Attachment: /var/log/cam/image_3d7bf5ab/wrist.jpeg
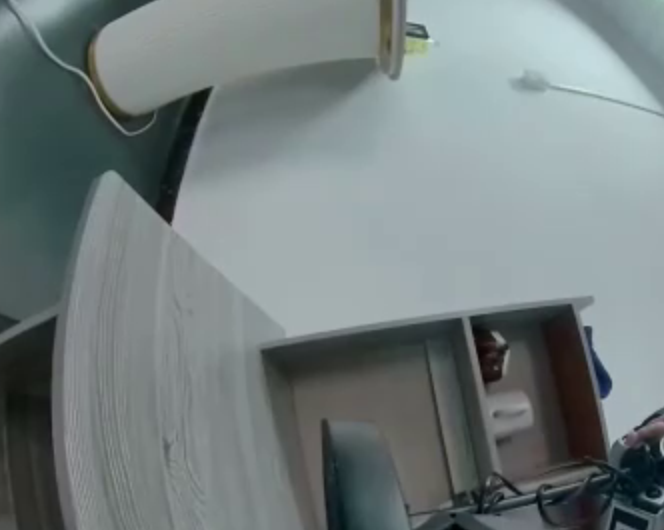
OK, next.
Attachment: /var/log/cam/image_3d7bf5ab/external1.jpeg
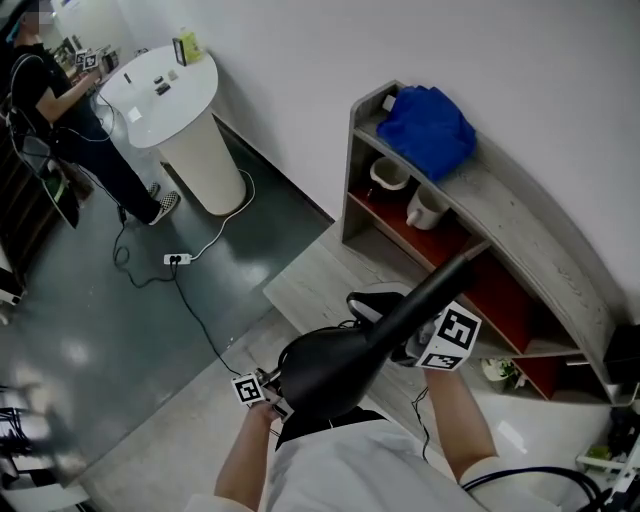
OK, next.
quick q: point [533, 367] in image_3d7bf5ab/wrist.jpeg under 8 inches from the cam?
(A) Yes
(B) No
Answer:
B
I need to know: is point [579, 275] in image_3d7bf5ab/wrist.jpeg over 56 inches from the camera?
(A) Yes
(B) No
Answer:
B
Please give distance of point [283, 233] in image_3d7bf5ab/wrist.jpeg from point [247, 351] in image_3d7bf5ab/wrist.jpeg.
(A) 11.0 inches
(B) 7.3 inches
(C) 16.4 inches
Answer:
C
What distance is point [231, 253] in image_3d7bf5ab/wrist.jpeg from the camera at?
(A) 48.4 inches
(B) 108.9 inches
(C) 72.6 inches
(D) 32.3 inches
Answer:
D
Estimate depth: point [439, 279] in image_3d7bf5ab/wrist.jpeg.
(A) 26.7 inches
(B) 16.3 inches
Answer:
A
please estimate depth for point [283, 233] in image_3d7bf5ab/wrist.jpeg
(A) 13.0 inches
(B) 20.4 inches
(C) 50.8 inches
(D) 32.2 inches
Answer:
D
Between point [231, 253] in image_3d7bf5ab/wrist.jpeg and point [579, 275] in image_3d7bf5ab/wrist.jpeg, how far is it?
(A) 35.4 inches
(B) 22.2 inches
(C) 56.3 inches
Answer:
A
